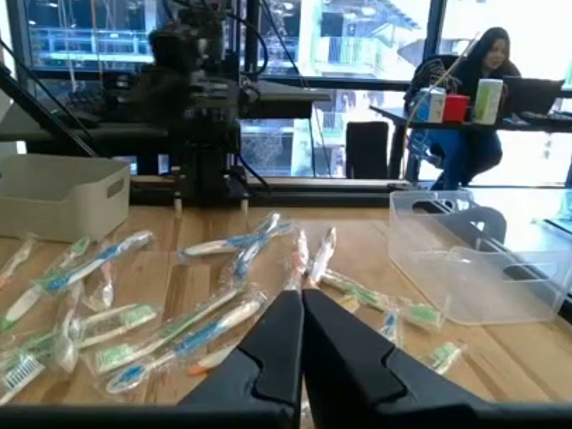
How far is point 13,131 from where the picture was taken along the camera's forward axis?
81.0 centimetres

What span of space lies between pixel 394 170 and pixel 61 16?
273.6 centimetres

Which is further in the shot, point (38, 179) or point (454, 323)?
point (38, 179)

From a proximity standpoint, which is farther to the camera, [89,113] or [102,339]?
[89,113]

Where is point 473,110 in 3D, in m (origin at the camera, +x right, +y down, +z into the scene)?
(0.971, -0.537, 2.430)

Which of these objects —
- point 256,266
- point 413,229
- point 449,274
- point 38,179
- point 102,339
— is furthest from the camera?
point 38,179

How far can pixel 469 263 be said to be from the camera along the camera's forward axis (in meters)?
0.43

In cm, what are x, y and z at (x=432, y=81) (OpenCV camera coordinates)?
(84.1, -76.6, 269.0)

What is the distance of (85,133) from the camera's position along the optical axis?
967 millimetres

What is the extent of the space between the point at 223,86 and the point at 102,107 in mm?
621

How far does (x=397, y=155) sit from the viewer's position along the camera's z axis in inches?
105.34

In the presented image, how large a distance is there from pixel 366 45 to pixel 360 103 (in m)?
0.45

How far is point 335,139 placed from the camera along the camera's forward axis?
3927 millimetres

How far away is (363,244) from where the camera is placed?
0.63 meters

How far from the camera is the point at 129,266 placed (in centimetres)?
52.3

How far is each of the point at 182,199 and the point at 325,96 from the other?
2.005ft

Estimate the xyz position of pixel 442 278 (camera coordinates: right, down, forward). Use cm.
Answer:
(15.6, 6.5, 46.4)

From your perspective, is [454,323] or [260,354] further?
[454,323]

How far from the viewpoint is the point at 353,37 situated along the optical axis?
3.68 meters

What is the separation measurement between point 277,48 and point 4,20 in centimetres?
205.7

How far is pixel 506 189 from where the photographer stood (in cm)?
415.4

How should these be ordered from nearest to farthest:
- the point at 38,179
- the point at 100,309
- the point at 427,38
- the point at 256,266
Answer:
the point at 100,309, the point at 256,266, the point at 38,179, the point at 427,38

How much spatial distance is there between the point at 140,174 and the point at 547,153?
4.24 metres
